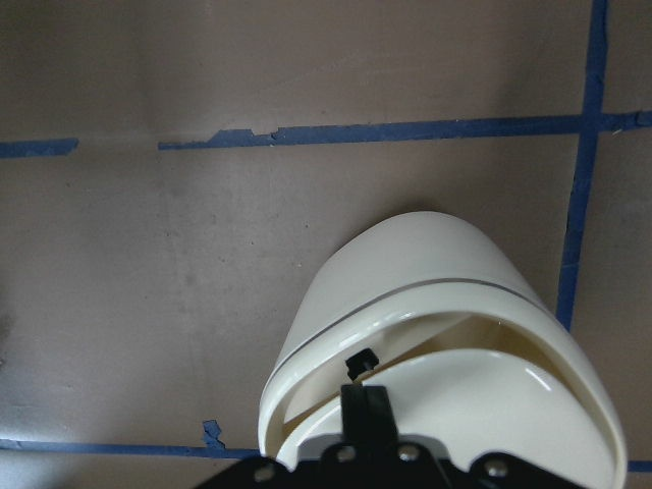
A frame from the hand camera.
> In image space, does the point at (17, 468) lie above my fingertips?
No.
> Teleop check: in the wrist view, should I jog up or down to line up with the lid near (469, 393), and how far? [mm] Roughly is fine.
I'd say 4 millimetres up.
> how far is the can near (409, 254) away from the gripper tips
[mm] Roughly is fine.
Around 76 millimetres to the can near (409, 254).
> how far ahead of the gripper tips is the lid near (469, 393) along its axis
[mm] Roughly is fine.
That'd be 9 millimetres.
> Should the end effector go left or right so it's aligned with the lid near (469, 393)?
Right.
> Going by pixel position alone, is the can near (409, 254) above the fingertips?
Yes.
